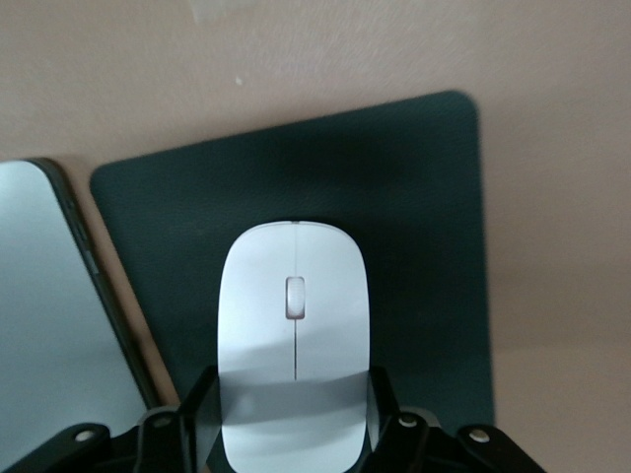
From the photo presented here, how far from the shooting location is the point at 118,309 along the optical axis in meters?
0.18

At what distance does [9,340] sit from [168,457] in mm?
145

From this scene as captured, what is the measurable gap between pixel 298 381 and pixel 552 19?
16.0cm

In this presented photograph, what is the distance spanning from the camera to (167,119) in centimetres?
15.1

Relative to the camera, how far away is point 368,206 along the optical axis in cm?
16.1

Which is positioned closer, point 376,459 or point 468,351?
point 376,459

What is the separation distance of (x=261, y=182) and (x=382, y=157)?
50 millimetres

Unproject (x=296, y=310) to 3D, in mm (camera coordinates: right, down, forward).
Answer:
(-8, 26, 140)

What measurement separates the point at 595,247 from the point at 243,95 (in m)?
0.16

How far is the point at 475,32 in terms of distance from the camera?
0.14m

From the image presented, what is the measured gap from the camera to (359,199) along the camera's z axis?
160mm

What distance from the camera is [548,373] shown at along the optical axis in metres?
0.19

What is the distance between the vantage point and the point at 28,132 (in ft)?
0.51

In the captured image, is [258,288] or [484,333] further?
[484,333]

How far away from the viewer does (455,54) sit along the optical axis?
14.0 cm

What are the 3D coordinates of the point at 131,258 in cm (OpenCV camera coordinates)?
(-8.5, 0.8, 17.2)

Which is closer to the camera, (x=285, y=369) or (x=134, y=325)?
(x=285, y=369)

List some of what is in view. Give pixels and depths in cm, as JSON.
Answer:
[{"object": "white mouse", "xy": [293, 316], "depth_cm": 14.0}]
